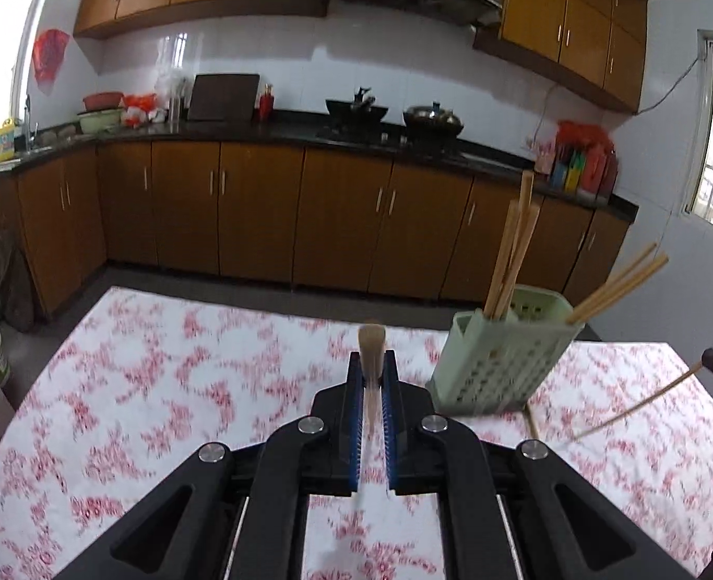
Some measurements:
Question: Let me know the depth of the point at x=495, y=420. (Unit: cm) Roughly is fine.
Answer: 34

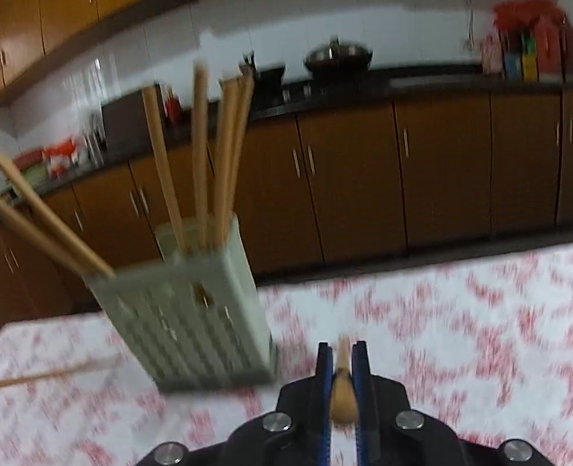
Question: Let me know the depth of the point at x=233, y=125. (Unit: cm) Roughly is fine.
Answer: 18

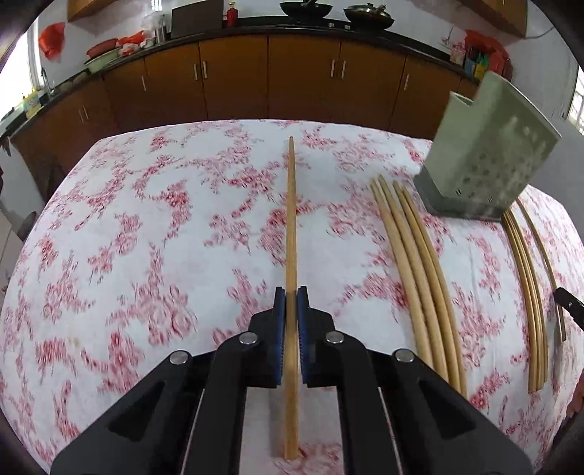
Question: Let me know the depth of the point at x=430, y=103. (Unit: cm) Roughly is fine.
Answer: 103

